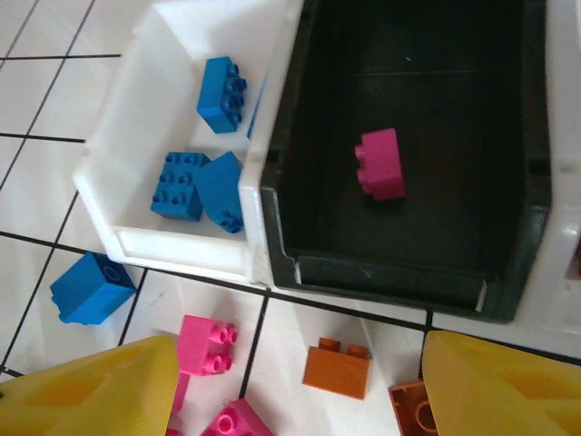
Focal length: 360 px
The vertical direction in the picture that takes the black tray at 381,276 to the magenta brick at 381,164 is up.
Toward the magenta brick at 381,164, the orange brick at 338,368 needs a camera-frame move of 0.03m to the right, 0.11m up and 0.03m forward.
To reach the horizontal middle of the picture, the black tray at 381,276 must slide left.
